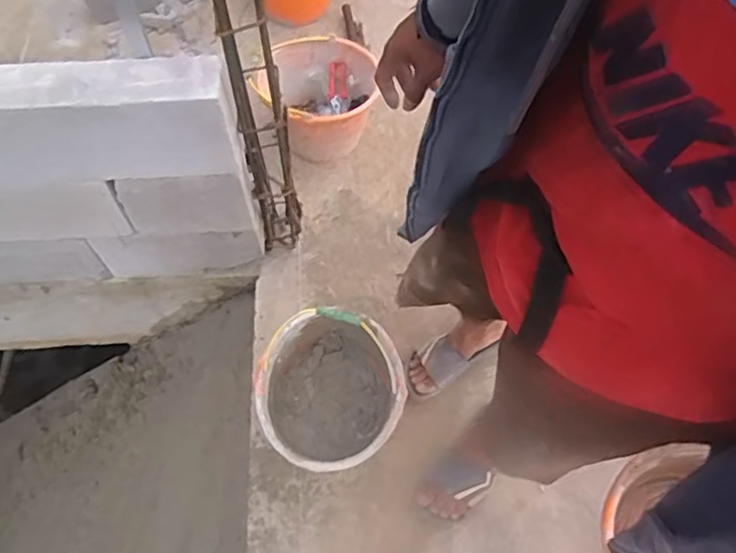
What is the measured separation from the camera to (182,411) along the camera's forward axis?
175.1 centimetres

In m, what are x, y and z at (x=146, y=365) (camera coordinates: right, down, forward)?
(-0.688, 0.276, 1.917)

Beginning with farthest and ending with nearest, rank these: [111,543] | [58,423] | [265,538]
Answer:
1. [58,423]
2. [111,543]
3. [265,538]

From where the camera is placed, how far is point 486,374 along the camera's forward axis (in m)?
1.451

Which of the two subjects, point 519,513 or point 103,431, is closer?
point 519,513

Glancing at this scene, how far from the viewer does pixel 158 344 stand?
1903 millimetres

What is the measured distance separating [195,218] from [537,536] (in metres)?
0.978

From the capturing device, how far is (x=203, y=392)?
67.29 inches

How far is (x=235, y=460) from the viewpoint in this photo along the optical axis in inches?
60.31

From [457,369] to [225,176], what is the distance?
64.3 cm

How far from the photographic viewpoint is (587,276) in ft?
1.586

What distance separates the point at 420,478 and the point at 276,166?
83.2 centimetres

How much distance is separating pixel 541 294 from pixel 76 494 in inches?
76.61

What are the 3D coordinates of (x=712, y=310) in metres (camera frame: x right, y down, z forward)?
(0.197, 0.020, 0.368)

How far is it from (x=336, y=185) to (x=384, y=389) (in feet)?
2.073

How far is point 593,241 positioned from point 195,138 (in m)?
0.829

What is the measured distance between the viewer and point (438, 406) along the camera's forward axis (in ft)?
4.620

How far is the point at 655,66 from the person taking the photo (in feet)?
0.999

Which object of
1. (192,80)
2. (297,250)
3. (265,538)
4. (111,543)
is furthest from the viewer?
(111,543)

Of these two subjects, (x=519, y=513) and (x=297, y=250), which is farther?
(x=297, y=250)

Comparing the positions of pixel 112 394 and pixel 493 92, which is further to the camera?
pixel 112 394

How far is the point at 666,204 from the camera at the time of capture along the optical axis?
341 mm

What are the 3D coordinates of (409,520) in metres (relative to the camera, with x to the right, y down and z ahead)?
(0.086, 0.507, 1.308)
